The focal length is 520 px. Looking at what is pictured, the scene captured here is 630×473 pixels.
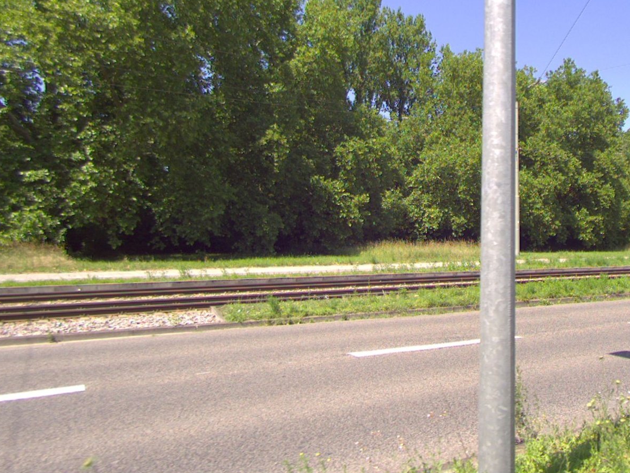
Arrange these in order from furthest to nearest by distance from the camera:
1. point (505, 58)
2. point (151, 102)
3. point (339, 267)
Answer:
point (151, 102) → point (339, 267) → point (505, 58)

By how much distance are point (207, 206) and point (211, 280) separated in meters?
11.3

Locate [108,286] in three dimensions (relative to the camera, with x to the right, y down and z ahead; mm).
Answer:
(-5493, 1303, 15047)

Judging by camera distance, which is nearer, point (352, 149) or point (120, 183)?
point (120, 183)

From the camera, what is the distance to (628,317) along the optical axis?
9257 mm

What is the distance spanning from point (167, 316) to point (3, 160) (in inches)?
848

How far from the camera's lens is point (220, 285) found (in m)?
14.8

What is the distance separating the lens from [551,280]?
13.4 m

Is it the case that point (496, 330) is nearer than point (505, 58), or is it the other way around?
point (505, 58)

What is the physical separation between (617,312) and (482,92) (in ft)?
31.4

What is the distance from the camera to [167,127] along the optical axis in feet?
79.2

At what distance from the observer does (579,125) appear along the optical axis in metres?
53.8

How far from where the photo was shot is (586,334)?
24.7 feet

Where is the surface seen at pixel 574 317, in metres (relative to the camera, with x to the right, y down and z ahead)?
(5.03, 1.52, 9.57)

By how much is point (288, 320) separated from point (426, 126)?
49.2 metres

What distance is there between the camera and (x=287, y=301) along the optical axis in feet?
34.7

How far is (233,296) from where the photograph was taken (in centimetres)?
1176

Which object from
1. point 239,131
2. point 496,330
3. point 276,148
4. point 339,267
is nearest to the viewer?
point 496,330

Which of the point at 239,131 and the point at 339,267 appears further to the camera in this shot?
the point at 239,131

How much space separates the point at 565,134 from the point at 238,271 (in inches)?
2017

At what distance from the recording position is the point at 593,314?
9.92 meters

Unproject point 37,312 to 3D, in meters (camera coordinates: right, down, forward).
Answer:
(-4.95, 1.32, 10.28)

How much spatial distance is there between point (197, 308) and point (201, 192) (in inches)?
739
